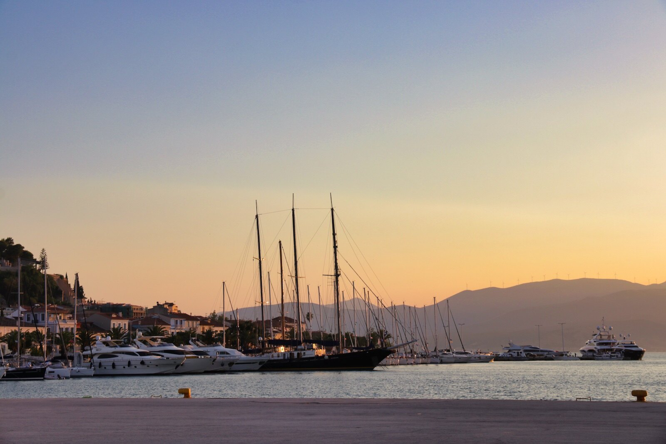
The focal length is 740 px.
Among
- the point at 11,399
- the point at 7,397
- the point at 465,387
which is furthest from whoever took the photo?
the point at 465,387

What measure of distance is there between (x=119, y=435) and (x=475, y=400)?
36.0ft

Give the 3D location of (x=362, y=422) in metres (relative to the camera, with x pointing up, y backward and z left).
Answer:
(-4.32, -15.99, -0.64)

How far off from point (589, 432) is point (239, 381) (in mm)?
61558

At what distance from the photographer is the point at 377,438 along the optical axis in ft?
44.2

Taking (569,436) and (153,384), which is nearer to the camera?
(569,436)

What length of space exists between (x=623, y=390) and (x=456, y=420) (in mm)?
52875

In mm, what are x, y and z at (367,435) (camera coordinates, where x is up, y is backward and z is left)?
(-4012, -14008, -646)

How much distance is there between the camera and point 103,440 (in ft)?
43.7

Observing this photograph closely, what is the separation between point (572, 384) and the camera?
73.2m

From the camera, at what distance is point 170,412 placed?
60.8 ft

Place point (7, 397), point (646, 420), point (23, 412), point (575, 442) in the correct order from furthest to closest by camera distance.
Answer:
point (7, 397), point (23, 412), point (646, 420), point (575, 442)

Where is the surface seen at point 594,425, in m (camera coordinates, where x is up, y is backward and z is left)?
(-4.15, -15.16, -5.33)

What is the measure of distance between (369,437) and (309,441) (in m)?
1.20

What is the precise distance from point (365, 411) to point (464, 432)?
458cm

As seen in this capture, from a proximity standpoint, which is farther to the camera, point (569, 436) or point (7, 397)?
point (7, 397)

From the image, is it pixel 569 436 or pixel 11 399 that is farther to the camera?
pixel 11 399

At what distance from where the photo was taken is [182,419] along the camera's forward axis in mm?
16859

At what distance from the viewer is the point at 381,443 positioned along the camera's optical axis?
42.2ft

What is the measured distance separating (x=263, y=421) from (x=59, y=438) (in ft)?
14.8

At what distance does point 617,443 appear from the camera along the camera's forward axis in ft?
41.2

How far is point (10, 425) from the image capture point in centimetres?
1576

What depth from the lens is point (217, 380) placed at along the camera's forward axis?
252 feet
